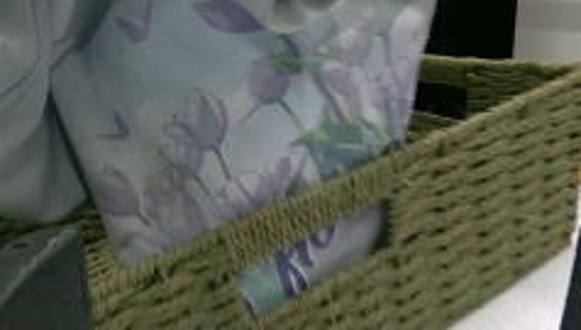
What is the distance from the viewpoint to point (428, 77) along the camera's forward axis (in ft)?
1.314

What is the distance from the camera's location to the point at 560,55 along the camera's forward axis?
141.9 centimetres

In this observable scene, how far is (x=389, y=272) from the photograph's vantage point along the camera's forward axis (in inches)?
10.00

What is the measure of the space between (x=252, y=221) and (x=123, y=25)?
8.5 centimetres

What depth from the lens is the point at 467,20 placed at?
4.398 ft

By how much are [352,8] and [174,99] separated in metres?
0.077

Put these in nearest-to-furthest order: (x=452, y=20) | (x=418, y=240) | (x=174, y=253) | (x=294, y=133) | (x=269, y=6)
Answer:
1. (x=269, y=6)
2. (x=174, y=253)
3. (x=294, y=133)
4. (x=418, y=240)
5. (x=452, y=20)

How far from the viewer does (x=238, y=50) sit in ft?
0.650

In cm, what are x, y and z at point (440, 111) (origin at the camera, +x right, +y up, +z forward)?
(11.9, 4.2, 42.7)

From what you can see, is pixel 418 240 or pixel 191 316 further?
pixel 418 240

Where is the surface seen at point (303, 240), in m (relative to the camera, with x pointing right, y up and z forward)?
(0.006, -0.033, 0.227)

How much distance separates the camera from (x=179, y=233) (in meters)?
0.213

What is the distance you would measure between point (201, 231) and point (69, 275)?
0.405 feet

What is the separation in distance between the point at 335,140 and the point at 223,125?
48 mm

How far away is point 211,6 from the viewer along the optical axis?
0.626 ft

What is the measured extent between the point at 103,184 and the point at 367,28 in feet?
0.402

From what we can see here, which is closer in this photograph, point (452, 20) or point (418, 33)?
point (418, 33)

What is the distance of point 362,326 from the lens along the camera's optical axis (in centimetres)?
25.5

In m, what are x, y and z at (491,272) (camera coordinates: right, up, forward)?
(0.114, -0.061, 0.298)

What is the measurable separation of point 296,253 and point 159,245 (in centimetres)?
5.7

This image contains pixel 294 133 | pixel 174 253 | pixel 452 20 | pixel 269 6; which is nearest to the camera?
pixel 269 6

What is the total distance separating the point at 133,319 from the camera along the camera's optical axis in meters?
0.187
